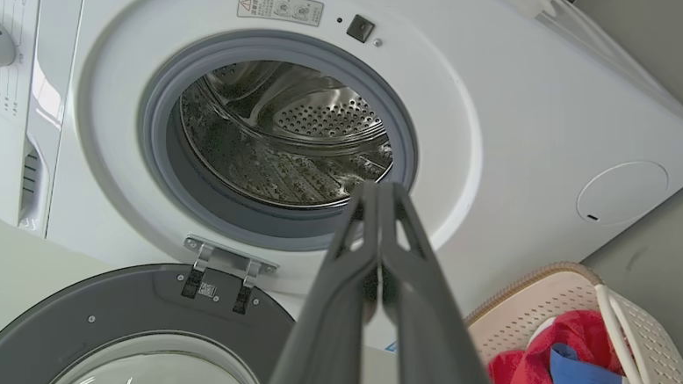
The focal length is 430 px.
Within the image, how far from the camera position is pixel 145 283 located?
0.605 m

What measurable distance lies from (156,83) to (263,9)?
154 millimetres

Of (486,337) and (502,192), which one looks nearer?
(502,192)

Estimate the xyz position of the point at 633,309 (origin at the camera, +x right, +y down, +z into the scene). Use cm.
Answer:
(30.5, 12.4, 43.6)

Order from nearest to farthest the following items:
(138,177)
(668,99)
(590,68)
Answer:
(590,68) → (668,99) → (138,177)

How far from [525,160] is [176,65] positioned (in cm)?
40.2

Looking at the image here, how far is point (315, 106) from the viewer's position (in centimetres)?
90.0

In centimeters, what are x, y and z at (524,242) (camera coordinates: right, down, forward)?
(25.3, 7.1, 59.1)

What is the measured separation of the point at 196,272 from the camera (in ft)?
2.091

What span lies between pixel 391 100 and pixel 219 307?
1.244 ft

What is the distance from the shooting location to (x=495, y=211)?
552 millimetres

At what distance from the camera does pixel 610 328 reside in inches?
15.87

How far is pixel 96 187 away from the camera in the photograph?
22.42 inches

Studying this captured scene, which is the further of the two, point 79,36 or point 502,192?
point 502,192

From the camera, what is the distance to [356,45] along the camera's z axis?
434 millimetres

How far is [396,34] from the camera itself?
420mm

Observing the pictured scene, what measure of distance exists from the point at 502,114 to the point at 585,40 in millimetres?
131

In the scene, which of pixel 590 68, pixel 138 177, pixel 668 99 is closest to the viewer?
pixel 590 68

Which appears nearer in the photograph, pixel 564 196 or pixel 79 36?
pixel 79 36

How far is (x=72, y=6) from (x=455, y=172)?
1.440 ft

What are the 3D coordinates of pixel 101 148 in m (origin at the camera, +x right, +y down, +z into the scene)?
(-0.296, -0.055, 0.551)

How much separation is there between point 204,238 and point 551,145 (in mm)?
489

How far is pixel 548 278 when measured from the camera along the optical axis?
52.6cm
